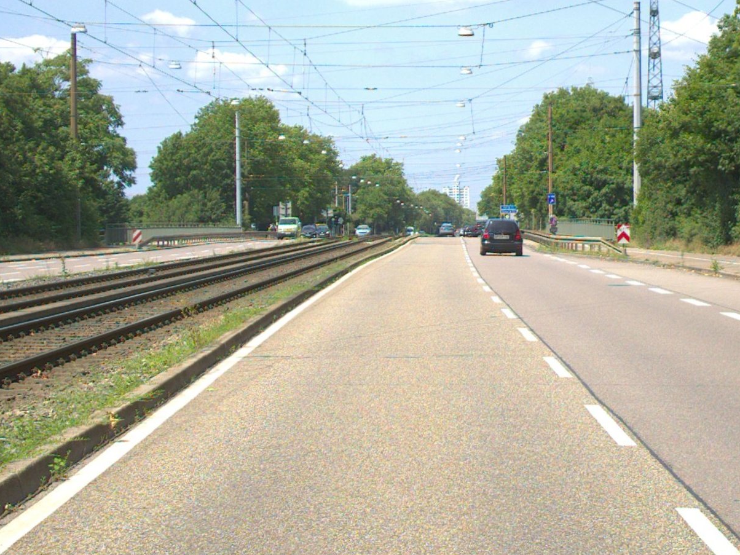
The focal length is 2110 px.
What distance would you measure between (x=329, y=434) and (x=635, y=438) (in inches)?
83.9

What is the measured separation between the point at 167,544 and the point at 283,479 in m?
2.32

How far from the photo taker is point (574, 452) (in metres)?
13.7

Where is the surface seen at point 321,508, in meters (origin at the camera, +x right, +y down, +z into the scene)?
(-0.25, 1.19, 10.98)

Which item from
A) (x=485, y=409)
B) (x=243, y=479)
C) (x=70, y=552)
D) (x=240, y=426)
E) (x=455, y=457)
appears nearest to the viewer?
(x=70, y=552)

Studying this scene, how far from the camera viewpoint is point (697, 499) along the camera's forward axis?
1143 centimetres

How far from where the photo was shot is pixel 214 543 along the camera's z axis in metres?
9.89

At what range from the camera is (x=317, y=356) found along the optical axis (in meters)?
22.6

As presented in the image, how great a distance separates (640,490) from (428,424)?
3.95 m

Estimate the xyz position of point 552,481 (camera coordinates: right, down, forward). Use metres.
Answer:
(1.06, 1.18, 12.22)

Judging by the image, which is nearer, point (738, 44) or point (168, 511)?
point (168, 511)

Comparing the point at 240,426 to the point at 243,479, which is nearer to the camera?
the point at 243,479

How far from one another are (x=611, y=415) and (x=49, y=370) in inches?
263

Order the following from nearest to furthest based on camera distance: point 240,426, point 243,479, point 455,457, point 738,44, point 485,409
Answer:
point 243,479
point 455,457
point 240,426
point 485,409
point 738,44

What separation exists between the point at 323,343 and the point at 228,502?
13.6 metres

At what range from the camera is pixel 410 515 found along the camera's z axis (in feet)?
35.2

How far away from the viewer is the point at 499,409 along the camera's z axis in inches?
651

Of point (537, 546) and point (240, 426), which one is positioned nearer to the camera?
point (537, 546)

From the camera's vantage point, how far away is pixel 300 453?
13498 millimetres

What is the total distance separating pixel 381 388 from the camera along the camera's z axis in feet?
60.7

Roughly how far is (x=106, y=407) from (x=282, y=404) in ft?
7.54

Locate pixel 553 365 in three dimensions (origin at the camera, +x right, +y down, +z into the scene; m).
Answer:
(1.86, 0.89, 21.35)

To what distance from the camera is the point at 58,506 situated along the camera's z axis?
36.4ft
